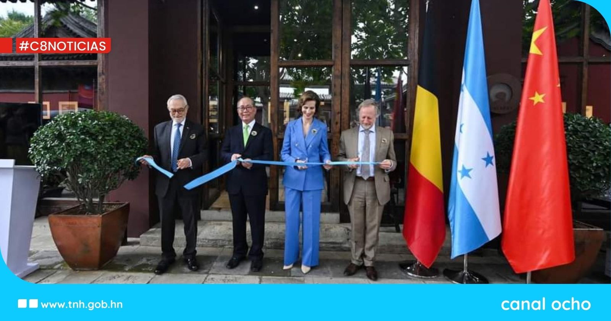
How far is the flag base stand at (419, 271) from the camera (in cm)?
286.1
